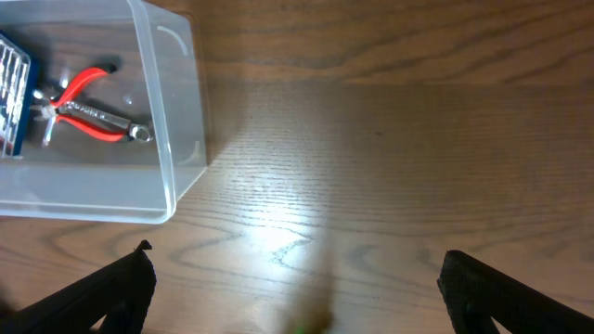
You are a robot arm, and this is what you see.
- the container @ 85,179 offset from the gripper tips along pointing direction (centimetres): 23.8
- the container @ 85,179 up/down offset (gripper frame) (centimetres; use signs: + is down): +8.9
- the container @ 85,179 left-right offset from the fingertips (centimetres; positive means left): +24.6
